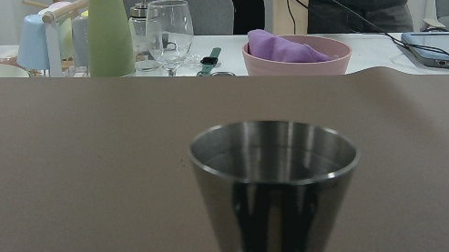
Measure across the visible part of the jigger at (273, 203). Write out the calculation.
Physical size ≈ 6.3 cm
Opposite edges: (204, 203), (341, 203)
Size in the image = 341 − 204 = 137 px
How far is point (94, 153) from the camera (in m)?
0.398
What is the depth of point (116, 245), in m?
0.281
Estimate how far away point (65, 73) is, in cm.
73.7
